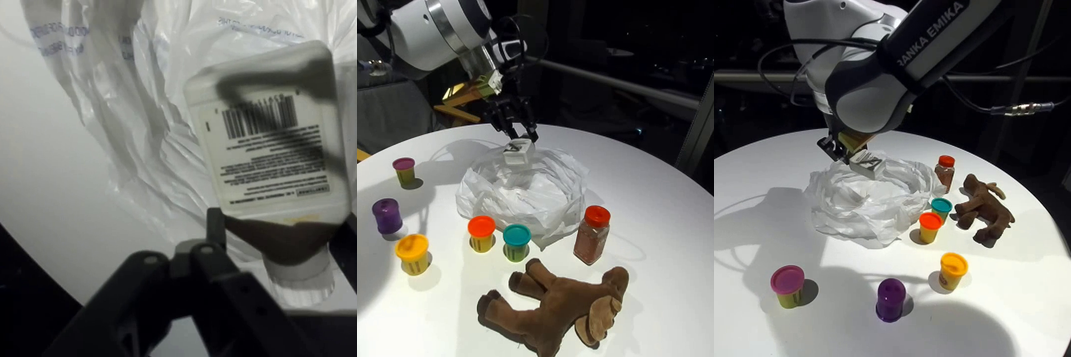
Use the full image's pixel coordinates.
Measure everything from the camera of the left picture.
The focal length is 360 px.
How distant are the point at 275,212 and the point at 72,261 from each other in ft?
1.524

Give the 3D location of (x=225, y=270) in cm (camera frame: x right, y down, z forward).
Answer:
(1.4, 2.8, 10.9)

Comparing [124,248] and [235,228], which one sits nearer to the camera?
[235,228]

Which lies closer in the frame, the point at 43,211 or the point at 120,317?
the point at 120,317

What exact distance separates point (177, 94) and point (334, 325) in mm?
249

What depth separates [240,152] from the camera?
0.153 metres

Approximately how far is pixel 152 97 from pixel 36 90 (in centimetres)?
15.1

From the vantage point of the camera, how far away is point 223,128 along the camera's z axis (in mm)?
151

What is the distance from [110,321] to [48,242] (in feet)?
1.688

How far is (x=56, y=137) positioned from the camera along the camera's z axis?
42.7 centimetres

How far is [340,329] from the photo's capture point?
0.087 meters

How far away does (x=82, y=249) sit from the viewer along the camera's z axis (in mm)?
532

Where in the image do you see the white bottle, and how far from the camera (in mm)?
(269, 148), 148 mm

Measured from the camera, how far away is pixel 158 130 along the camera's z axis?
0.339 m

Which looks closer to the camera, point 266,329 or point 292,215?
point 266,329

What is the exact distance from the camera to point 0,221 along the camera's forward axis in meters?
0.615

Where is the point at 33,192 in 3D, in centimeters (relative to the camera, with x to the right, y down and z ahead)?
(-19.6, 1.9, 51.6)

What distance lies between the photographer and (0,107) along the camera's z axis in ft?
1.483
